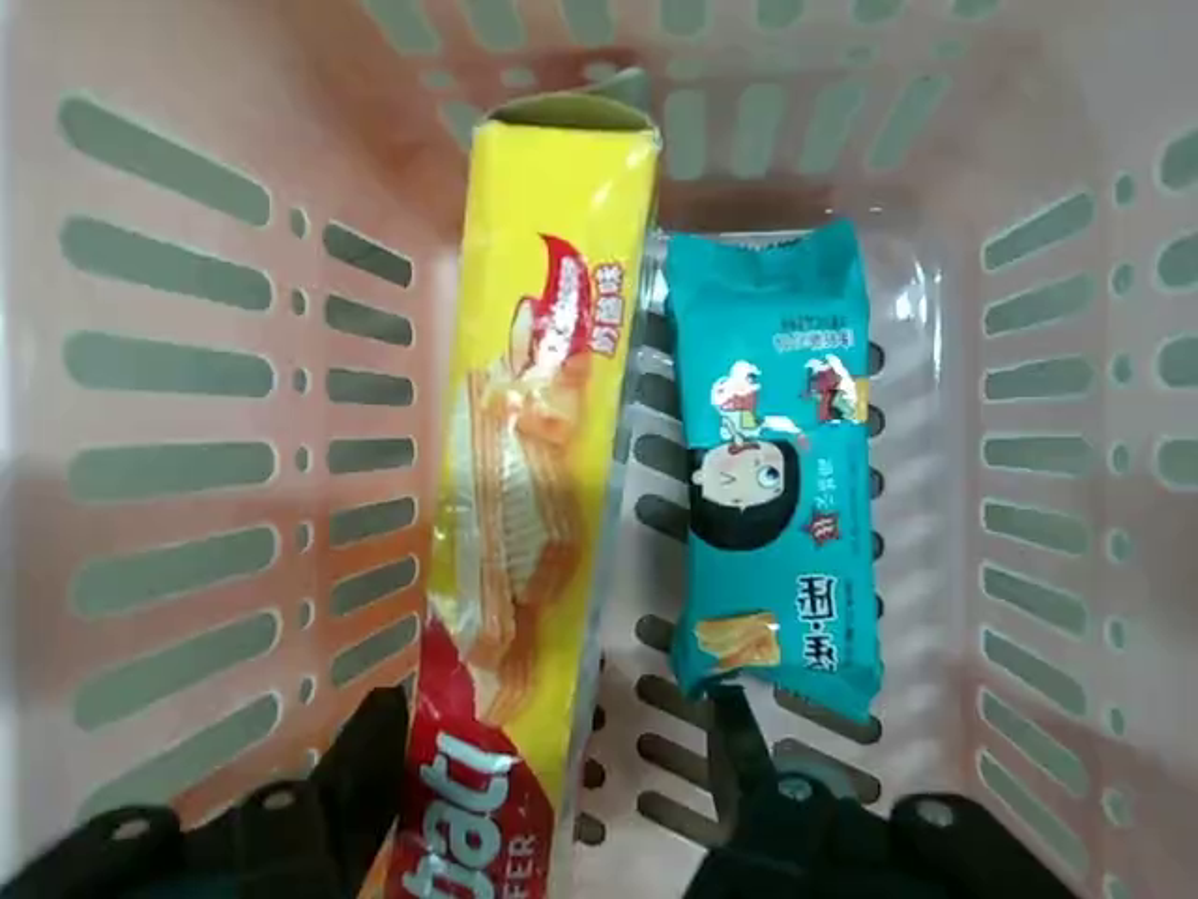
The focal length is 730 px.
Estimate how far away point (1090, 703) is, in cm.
14.5
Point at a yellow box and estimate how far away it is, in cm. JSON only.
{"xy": [536, 431], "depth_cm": 12.6}
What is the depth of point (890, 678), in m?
0.21
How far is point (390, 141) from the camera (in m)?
0.17
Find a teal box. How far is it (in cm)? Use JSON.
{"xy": [777, 487], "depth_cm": 17.9}
